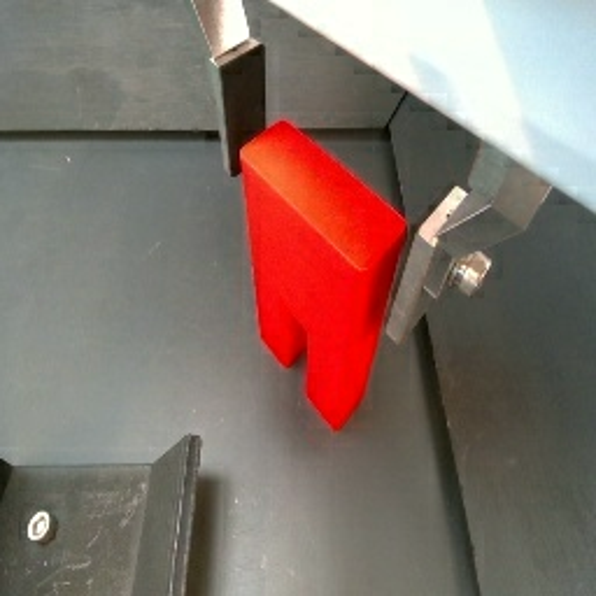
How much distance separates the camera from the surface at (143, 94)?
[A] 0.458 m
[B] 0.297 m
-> [B] 0.297 m
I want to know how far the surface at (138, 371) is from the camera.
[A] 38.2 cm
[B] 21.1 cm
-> [B] 21.1 cm
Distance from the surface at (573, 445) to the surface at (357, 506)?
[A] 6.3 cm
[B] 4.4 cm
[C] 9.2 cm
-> [C] 9.2 cm
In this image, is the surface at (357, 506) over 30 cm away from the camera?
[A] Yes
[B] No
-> [B] No
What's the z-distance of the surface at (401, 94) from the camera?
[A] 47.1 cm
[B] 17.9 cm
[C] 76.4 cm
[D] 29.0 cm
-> [D] 29.0 cm
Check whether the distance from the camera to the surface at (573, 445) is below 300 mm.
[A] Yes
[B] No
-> [A] Yes
